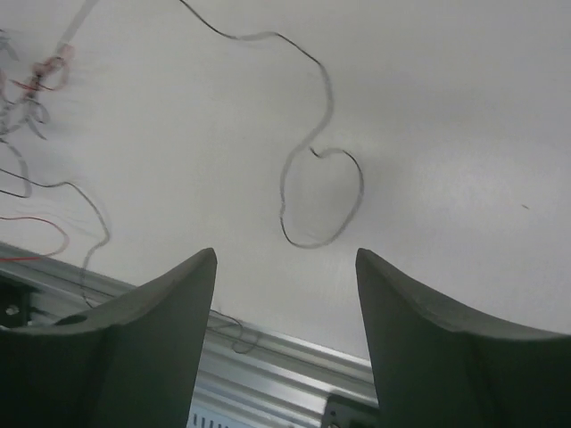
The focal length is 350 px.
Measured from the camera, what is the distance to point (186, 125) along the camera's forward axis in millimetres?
358

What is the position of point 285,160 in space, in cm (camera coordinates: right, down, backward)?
(-0.1, -5.6, -33.5)

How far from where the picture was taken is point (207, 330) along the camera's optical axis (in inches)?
15.71

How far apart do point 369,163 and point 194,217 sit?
0.191m

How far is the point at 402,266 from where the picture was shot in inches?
12.65

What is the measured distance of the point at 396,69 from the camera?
293 millimetres

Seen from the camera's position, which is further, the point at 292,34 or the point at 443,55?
the point at 292,34

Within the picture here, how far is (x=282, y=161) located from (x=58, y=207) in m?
0.296

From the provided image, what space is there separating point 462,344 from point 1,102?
0.552m

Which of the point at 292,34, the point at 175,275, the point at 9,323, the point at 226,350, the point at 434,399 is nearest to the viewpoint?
the point at 434,399

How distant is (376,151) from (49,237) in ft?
1.358

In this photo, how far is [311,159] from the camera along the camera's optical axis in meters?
0.327

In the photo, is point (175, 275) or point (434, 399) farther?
point (175, 275)

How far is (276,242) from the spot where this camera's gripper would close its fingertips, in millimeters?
204

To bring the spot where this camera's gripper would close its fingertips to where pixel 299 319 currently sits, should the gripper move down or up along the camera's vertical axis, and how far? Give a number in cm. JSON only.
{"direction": "down", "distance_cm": 8.7}

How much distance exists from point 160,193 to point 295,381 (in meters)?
0.253

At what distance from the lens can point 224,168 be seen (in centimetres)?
35.5

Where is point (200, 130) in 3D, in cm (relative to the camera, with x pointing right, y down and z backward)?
(-8.8, -9.0, -35.5)

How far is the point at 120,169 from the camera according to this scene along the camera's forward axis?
39.1 cm

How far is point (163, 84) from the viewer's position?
1.171 feet

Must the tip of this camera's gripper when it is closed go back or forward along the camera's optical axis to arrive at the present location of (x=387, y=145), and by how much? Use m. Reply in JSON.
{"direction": "forward", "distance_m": 0.157}

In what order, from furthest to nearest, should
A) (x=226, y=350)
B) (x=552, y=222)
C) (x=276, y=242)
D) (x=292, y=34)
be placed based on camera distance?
1. (x=226, y=350)
2. (x=276, y=242)
3. (x=292, y=34)
4. (x=552, y=222)

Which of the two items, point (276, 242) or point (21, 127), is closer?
point (276, 242)

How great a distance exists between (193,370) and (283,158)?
0.247 m

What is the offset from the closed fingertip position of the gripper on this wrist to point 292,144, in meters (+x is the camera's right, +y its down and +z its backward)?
(0.007, -0.088, -0.181)

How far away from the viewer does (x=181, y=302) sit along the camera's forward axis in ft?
0.335

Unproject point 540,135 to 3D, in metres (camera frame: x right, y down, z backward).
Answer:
(0.200, -0.065, -0.272)
